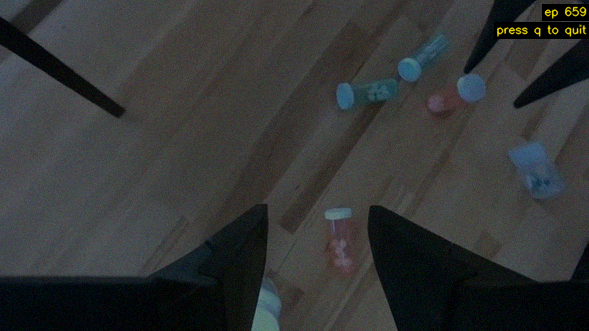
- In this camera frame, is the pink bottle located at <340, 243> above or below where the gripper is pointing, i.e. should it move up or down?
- down
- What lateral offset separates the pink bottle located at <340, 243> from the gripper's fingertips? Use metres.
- 0.034 meters right
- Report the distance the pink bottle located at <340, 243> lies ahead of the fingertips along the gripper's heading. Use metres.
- around 0.165 meters
